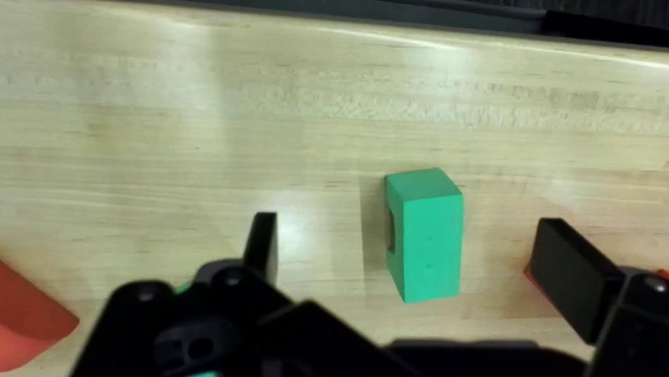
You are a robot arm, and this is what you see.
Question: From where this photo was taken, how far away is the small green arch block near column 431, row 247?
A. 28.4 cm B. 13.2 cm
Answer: A. 28.4 cm

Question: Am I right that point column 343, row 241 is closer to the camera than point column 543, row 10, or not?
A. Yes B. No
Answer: A. Yes

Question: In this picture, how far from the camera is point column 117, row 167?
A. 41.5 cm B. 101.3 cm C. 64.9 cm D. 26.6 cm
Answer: D. 26.6 cm

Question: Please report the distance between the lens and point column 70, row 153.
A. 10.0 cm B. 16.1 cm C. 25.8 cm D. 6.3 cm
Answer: C. 25.8 cm

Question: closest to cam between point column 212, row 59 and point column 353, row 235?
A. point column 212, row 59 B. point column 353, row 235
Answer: A. point column 212, row 59

